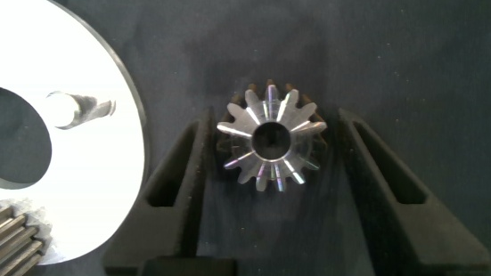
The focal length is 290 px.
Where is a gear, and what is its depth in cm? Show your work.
Position in the image: (263, 162)
Opposite edges: (259, 189), (278, 92)
Apparent size = √((278 - 259)² + (189 - 92)²) = 99 px
Physical size ≈ 3.9 cm
Depth = focal length · physical size / apparent size = 290 · 3.9 / 99 = 11.4 cm
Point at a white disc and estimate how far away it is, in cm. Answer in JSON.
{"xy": [31, 52], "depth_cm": 12.3}
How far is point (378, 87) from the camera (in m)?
0.125
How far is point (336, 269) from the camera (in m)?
0.149
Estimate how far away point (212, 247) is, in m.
0.150
